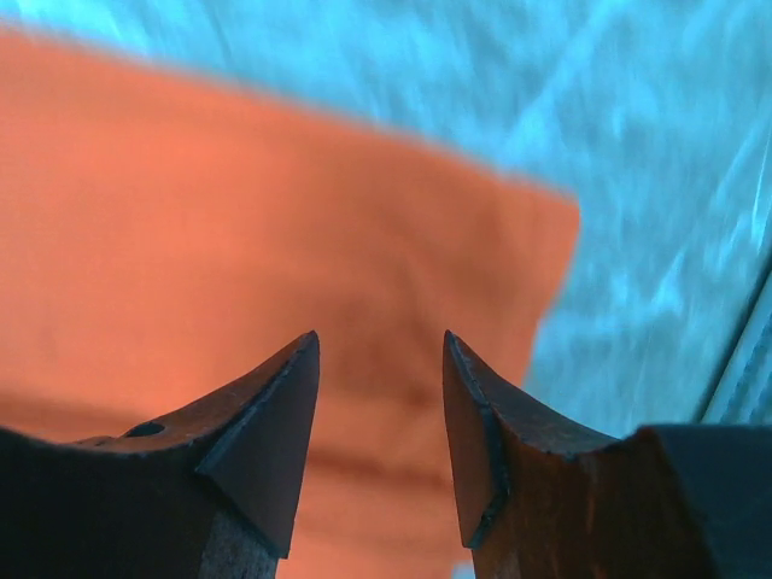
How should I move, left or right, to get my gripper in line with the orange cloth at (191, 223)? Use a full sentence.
Horizontally, the orange cloth at (191, 223) is offset from the gripper to the left.
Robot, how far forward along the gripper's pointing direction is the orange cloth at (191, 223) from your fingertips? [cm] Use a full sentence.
Only counting the approach direction, the orange cloth at (191, 223) is forward of the fingertip plane by 3.2 centimetres.
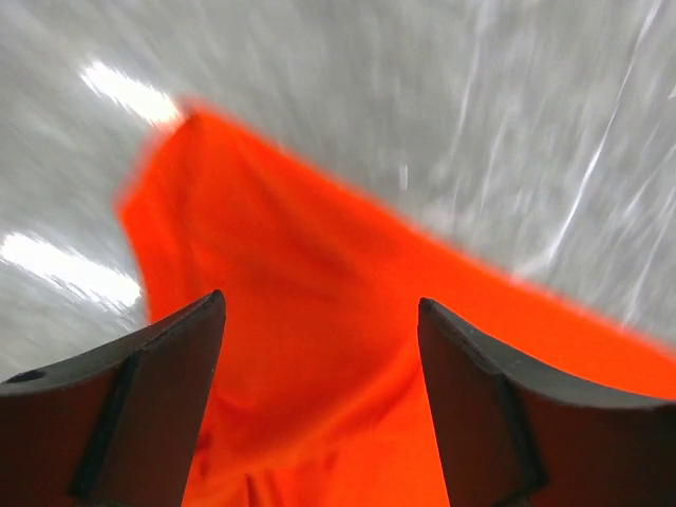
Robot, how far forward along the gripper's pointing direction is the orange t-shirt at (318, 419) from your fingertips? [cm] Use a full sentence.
Only counting the approach direction, the orange t-shirt at (318, 419) is forward of the fingertip plane by 1.1 centimetres.
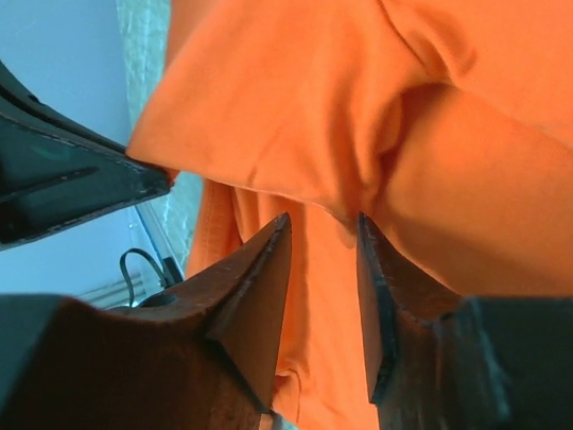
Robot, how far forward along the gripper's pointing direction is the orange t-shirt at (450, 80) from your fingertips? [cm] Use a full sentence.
Only counting the approach direction, the orange t-shirt at (450, 80) is forward of the fingertip plane by 1.2 centimetres.
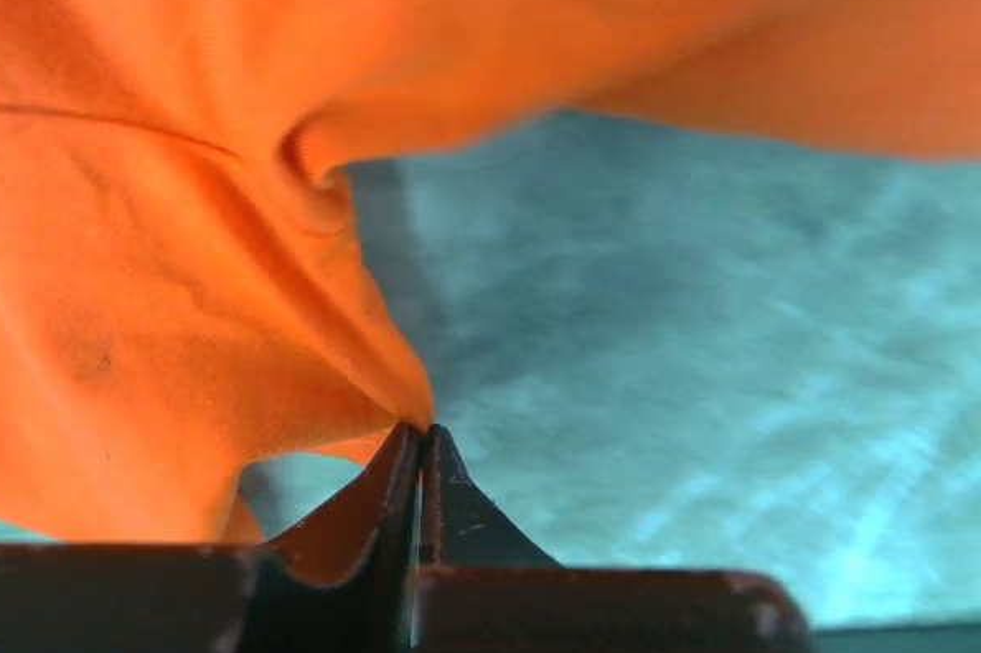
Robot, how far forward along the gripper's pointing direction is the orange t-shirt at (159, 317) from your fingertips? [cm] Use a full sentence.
Only counting the approach direction, the orange t-shirt at (159, 317) is forward of the fingertip plane by 0.9 centimetres.
